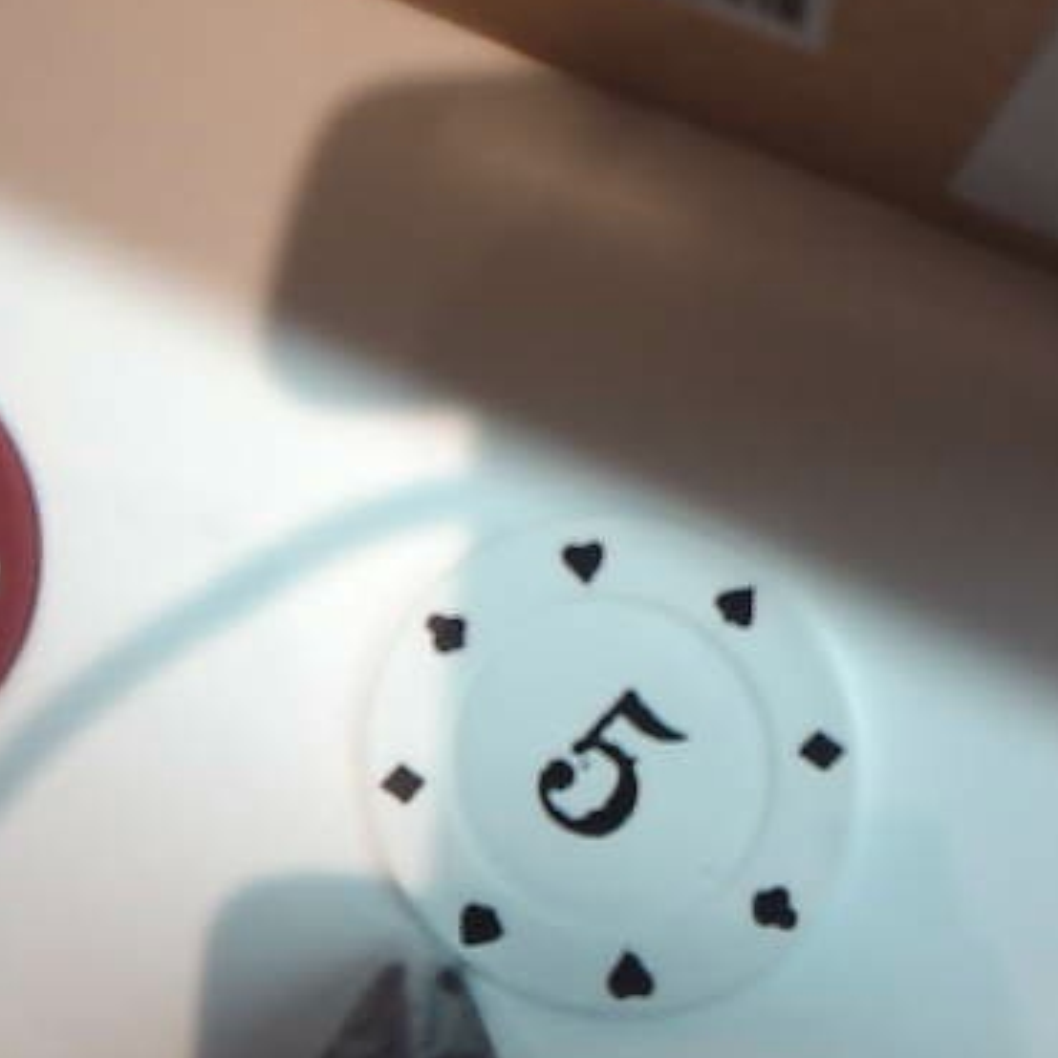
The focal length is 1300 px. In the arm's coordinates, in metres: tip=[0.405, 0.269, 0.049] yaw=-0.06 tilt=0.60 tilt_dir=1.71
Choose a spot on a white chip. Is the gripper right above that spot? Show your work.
White chip: pixel (615, 766)
Where the gripper would land: (452, 927)
Gap right in the image ≈ 0.012 m
Gap up in the image ≈ 0.013 m
Image right, in the arm's axes = (cos(yaw), sin(yaw)) = (cos(-0.06), sin(-0.06)) = (0.998, -0.060)
Image up, in the arm's axes = (-sin(yaw), cos(yaw)) = (0.060, 0.998)
Move = gap right × image right + gap up × image up = 0.012 × (0.998, -0.060) + 0.013 × (0.060, 0.998) = (0.013, 0.012) m
New position = tip + move = (0.405, 0.269) + (0.013, 0.012) = (0.418, 0.281) m
Length of the move = √(0.013² + 0.012²) = 0.018 m
Lined up (within 0.02 m)? 0.018 < 0.02, so yes
